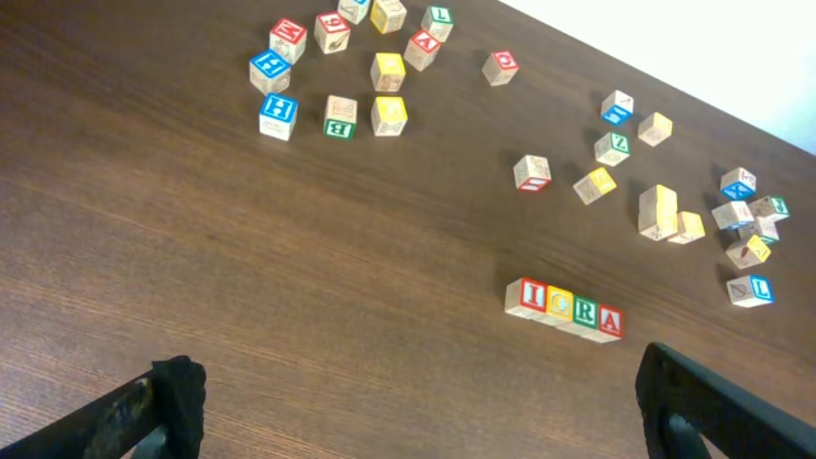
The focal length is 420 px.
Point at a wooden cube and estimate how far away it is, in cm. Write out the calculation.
Position in the image: (333, 31)
Opposite edges: (315, 32), (349, 32)
Span in pixels = 349 - 315 = 34 px
Real span ~ 3.9 cm
Distance = focal length * real span / span in pixels = 420 * 3.9 / 34 = 48.2 cm
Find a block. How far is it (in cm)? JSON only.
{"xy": [749, 288], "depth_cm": 52.0}
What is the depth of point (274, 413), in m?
0.33
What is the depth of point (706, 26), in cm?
60.5
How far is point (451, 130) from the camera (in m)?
0.50
